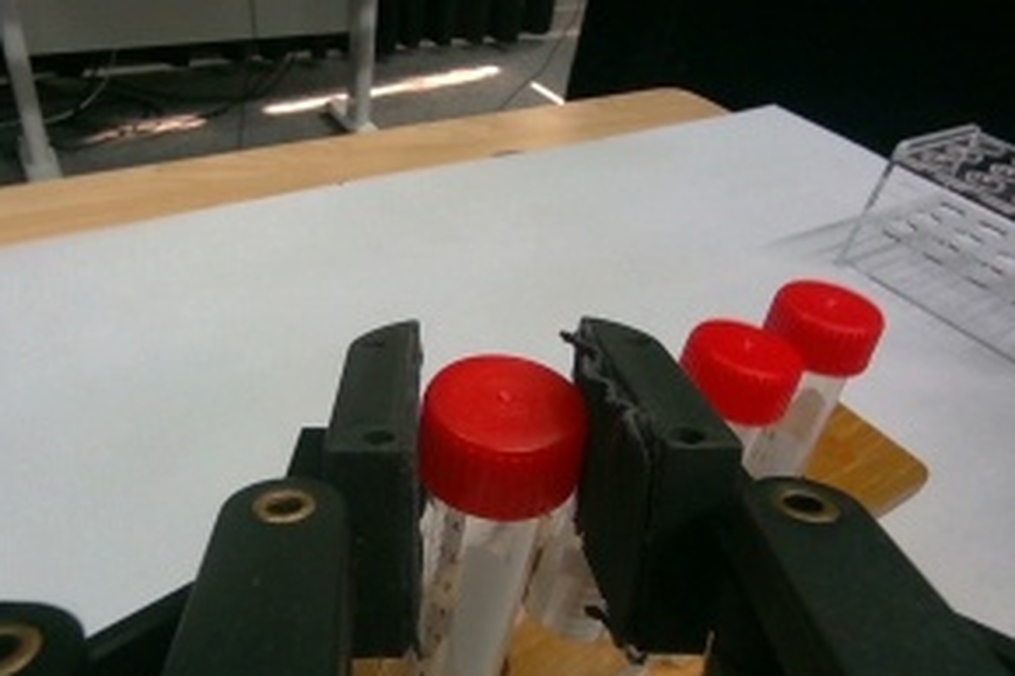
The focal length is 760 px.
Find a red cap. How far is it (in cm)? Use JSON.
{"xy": [502, 439], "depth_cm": 8.7}
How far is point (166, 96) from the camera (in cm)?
196.9
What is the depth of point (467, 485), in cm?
8.9
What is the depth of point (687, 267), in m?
0.413
